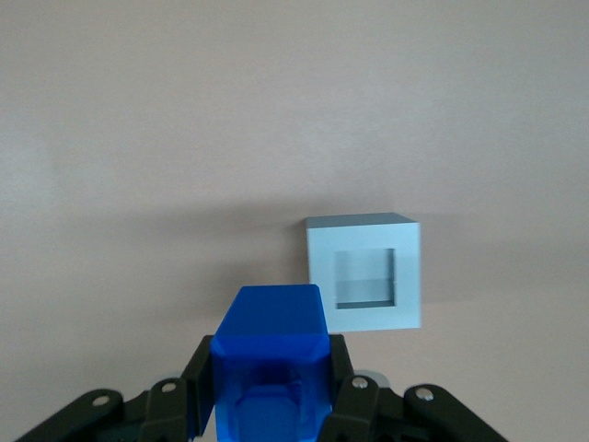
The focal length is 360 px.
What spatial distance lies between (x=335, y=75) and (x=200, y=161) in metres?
0.159

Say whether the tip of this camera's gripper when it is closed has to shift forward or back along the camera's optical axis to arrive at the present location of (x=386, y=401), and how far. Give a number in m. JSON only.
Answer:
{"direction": "back", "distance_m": 0.052}

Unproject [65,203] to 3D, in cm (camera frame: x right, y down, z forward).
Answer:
(-24.0, -1.8, 36.2)

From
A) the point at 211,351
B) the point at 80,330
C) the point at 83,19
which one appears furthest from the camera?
the point at 80,330

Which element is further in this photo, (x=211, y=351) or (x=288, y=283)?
(x=288, y=283)

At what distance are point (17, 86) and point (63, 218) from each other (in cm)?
13.6

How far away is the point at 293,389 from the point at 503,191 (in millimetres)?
329

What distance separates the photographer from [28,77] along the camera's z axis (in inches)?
13.58

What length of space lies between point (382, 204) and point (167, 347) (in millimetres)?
276

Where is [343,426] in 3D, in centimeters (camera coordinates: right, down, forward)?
(1.0, 4.7, 8.0)

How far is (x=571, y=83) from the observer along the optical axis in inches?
13.63

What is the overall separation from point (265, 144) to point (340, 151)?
76 mm

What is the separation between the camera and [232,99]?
34.8 cm

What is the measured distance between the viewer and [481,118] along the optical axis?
351 mm

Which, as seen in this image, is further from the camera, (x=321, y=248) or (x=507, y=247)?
(x=507, y=247)

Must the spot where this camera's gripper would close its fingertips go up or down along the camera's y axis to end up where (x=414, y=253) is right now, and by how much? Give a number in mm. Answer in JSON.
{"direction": "up", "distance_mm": 27}

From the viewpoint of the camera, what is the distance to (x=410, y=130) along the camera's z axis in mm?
353

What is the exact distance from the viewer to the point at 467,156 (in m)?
0.356

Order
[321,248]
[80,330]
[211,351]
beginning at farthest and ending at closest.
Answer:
1. [80,330]
2. [321,248]
3. [211,351]

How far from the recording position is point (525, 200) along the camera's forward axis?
1.188 ft

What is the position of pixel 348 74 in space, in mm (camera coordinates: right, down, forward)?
(49, -144, 345)

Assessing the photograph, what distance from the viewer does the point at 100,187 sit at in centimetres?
36.0

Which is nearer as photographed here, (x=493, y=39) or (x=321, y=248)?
(x=321, y=248)

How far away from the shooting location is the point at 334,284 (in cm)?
29.3

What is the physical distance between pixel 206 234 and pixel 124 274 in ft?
0.324

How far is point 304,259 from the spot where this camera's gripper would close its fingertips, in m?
0.217

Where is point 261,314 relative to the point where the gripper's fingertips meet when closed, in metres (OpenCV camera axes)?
(-0.007, -0.012, 0.004)
